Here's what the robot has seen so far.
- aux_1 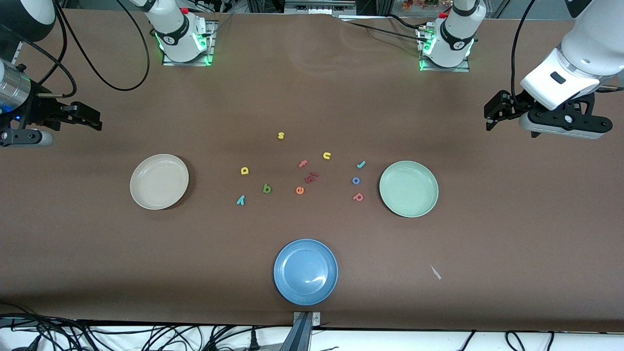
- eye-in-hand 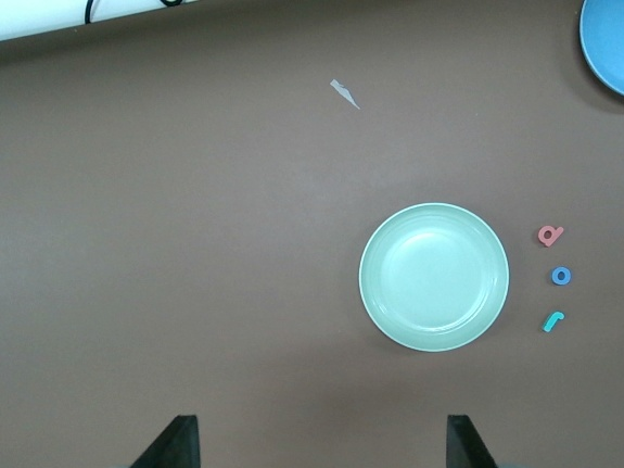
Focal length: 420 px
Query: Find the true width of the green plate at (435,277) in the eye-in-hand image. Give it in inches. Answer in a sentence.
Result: Measured across, the green plate at (435,277) in the eye-in-hand image comes to 7.8 inches.
